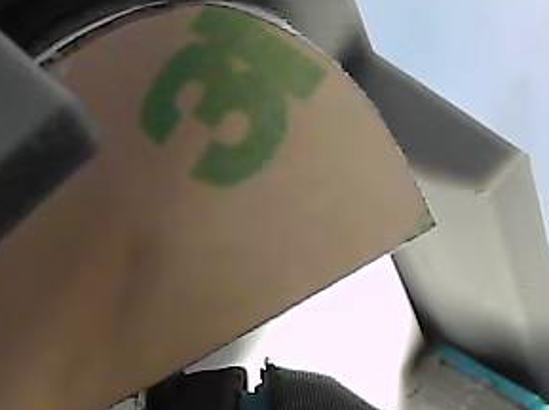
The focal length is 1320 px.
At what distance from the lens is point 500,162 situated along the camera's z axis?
0.397 ft

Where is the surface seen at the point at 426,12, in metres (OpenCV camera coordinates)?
(0.033, -0.043, 0.288)

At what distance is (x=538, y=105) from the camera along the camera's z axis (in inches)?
13.48

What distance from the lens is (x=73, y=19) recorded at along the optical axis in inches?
3.86

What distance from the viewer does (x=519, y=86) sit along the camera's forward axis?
331mm

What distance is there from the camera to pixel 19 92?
0.265 feet

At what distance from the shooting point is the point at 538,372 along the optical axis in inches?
5.91

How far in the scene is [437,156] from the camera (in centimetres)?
12.4

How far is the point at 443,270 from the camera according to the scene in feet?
0.460

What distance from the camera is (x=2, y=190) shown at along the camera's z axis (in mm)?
79
